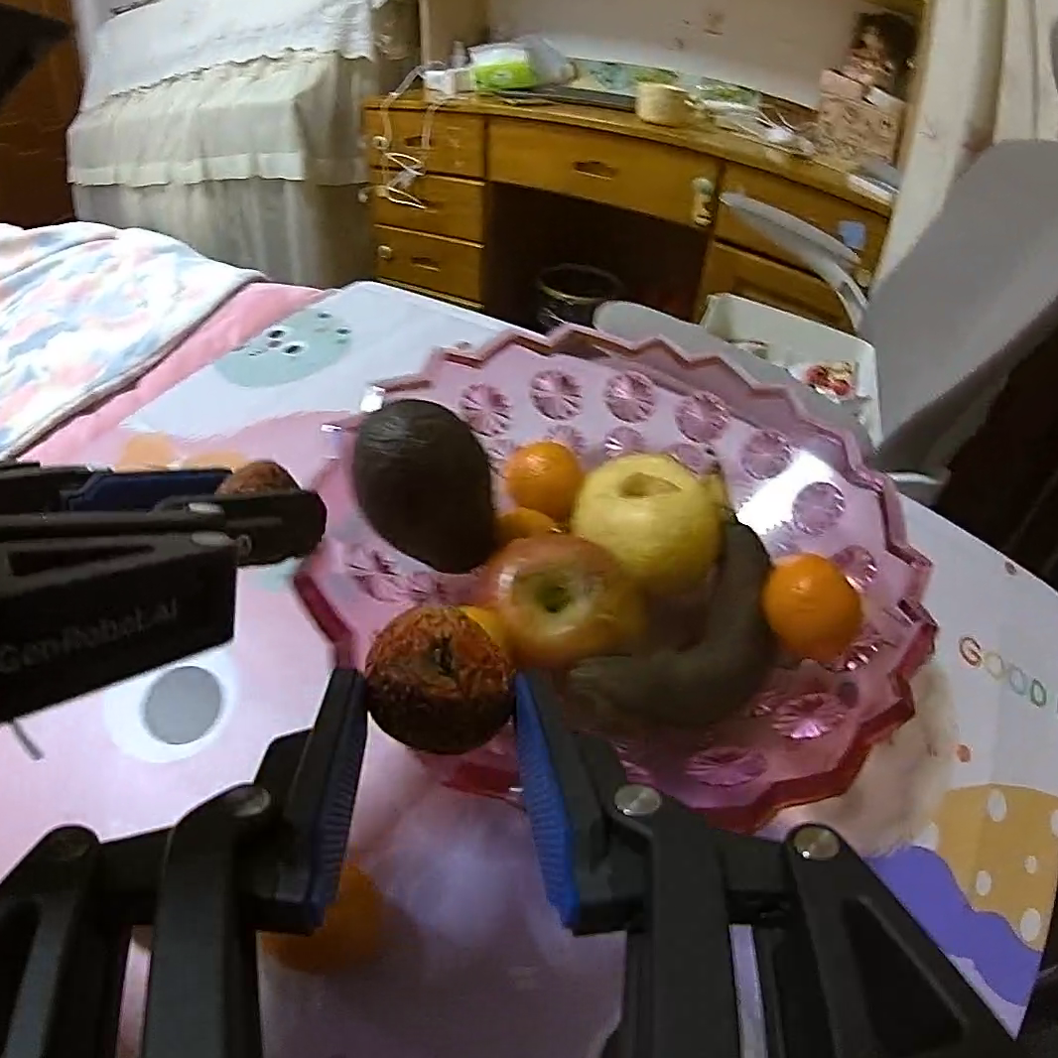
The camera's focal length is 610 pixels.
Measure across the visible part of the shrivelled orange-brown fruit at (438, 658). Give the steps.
Real size: about 3.1 cm
Endpoints: (438, 605), (438, 754)
Size in the image = 754 - 605 = 149 px
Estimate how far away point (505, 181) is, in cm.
112.5
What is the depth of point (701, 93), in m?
1.145
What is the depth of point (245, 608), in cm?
28.9
